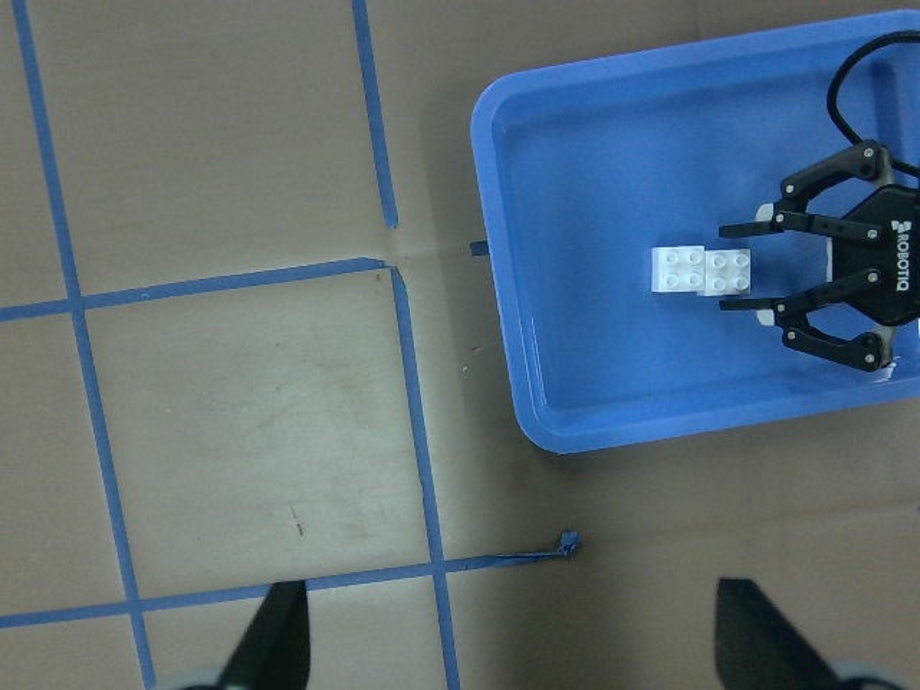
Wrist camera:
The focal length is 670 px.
Left of the end effector or right of it, where's the white block seen at column 679, row 272?
Answer:
Right, as far as I can tell.
In the wrist-mounted camera's picture, how far above or below the tool's aim does the blue tray seen at column 611, row 158 appear?
Answer:
About 15.7 cm up.
Quick check: fingertips to the blue tray seen at column 611, row 158, along the approach axis, how far?
Answer:
The blue tray seen at column 611, row 158: 34.5 cm.
Sideways adjustment for the blue tray seen at column 611, row 158?
Answer:
Best guess: 9.2 cm to the right.
Is moving up or moving down in the wrist cam view what aims the gripper at the white block seen at column 679, row 272?
Answer:
It's up.
Determine if the end effector, advanced 20 cm along its pointing direction, would still be short of the white block seen at column 679, row 272.
Answer:
yes
